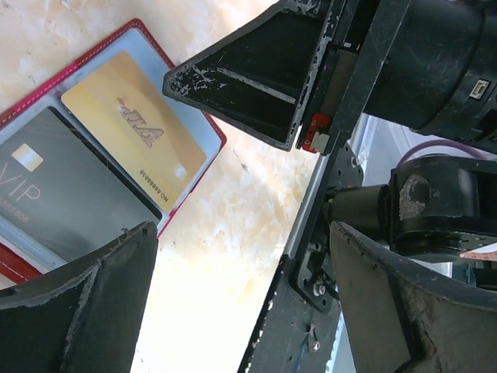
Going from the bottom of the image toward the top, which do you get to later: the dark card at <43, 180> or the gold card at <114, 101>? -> the gold card
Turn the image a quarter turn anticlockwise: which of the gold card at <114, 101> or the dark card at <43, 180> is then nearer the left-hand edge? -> the gold card
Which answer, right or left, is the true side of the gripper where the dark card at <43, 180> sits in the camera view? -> left
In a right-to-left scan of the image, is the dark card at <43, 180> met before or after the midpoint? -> after
